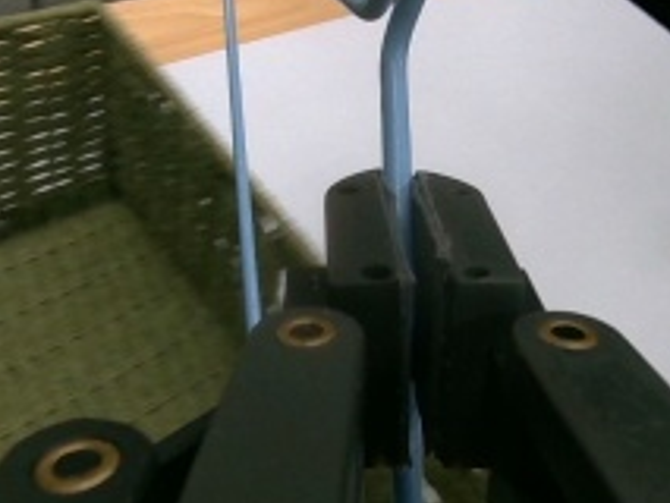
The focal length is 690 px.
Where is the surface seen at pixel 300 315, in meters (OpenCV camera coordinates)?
(-0.004, 0.008, 0.083)

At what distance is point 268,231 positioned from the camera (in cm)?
27.8

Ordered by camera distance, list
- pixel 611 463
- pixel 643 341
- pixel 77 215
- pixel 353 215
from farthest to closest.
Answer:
pixel 643 341 > pixel 77 215 > pixel 353 215 > pixel 611 463

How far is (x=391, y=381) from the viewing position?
91mm

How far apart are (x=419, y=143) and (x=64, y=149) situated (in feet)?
0.80

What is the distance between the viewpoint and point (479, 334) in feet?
0.29

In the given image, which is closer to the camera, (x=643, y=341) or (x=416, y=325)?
(x=416, y=325)

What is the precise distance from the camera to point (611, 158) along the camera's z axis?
549mm

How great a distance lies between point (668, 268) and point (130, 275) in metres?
0.37

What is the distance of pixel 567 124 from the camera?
1.854 feet

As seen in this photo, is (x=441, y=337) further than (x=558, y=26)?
No

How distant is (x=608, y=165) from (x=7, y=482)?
54.8cm

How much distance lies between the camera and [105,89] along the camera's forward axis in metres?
0.35

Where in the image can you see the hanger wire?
[394, 92]

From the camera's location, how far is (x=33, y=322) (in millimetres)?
330

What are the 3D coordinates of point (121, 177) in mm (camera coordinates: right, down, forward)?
(-117, -40, 381)

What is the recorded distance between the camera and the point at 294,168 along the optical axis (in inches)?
17.66
